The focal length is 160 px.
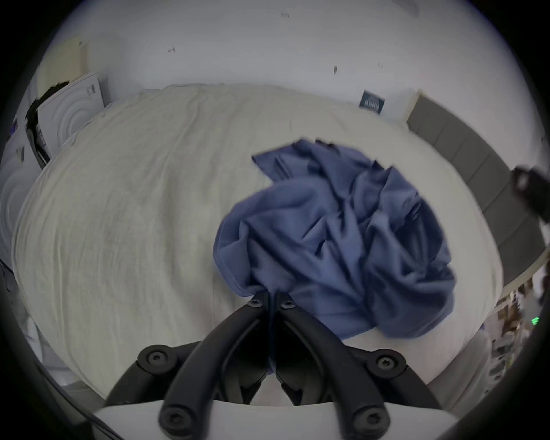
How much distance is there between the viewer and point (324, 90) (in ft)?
2.46

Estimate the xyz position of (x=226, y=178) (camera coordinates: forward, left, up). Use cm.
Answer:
(19.8, 6.2, 5.5)

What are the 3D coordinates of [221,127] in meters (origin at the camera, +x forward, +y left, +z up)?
(0.268, 0.102, 0.179)

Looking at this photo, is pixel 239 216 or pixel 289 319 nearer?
pixel 289 319

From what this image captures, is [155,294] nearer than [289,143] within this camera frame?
Yes

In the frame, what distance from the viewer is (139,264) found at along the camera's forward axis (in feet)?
0.40

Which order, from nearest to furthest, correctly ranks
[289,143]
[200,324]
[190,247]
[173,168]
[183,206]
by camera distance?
[200,324] → [190,247] → [183,206] → [173,168] → [289,143]

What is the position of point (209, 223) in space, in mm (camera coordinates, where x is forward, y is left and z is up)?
(160, 67, -3)

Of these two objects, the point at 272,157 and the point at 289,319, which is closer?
the point at 289,319

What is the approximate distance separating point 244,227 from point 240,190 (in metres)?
0.06

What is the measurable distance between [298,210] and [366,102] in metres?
1.12

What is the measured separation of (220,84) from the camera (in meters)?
0.61

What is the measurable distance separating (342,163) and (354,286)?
6.20 inches

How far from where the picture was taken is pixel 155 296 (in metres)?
0.11

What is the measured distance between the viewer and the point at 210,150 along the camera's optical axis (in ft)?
0.73

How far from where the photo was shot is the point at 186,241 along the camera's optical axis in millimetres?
145

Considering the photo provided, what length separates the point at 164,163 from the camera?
19.6cm

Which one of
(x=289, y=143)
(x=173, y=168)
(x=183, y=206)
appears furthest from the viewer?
(x=289, y=143)

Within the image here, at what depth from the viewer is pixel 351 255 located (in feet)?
0.47

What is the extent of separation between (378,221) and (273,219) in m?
0.11

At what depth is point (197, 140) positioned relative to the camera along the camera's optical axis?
235 mm

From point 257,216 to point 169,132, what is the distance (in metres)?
0.27

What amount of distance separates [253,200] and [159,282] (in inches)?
4.88
